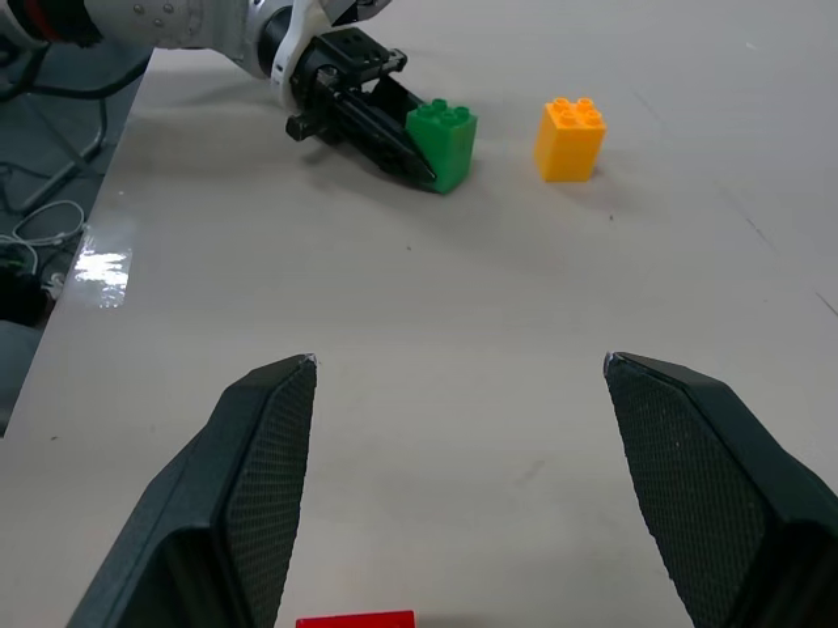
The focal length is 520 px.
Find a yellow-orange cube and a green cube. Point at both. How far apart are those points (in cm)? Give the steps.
Yellow-orange cube: pixel (571, 134), depth ≈ 30.4 cm
Green cube: pixel (443, 131), depth ≈ 28.5 cm
Difference across the image ≈ 7.7 cm
Depth difference = 30.4 - 28.5 = 1.9 cm
Total distance = √(difference across the image² + depth difference²) = √(7.7² + 1.9²) = 7.9 cm
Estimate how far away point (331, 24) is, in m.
0.318
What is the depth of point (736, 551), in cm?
6.4
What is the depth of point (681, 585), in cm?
7.5
